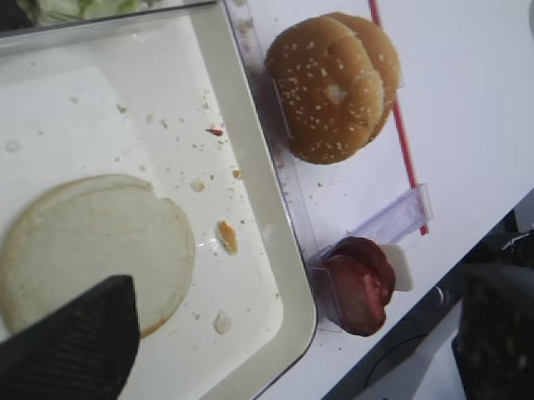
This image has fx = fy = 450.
- TCP to the tray at pixel <122, 101> along tool axis (millimetres): 146
- horizontal and vertical end effector correction for the tray at pixel <122, 101> (millimetres): left 93 / up 30
